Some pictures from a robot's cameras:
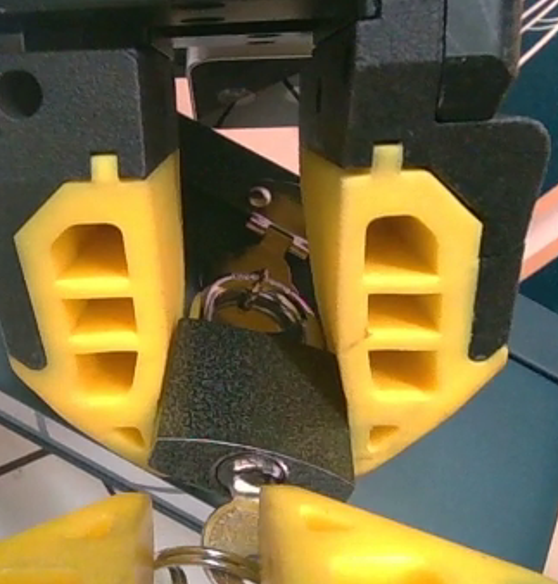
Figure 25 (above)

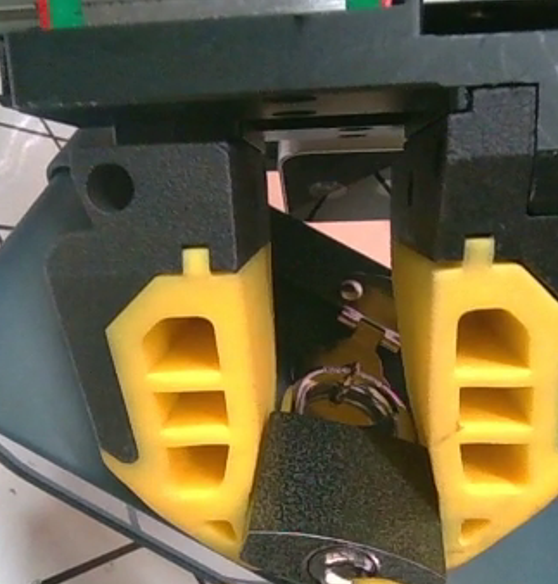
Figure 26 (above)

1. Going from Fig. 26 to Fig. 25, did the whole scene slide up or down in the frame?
Up.
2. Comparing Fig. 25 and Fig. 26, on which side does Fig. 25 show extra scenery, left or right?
Right.
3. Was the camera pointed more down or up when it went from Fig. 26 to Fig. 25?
Down.
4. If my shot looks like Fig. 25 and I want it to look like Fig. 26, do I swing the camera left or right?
Left.
